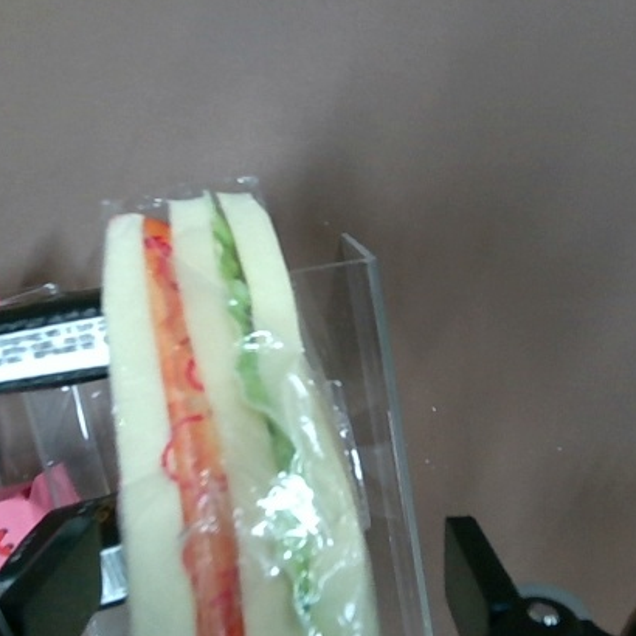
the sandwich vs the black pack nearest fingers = The sandwich
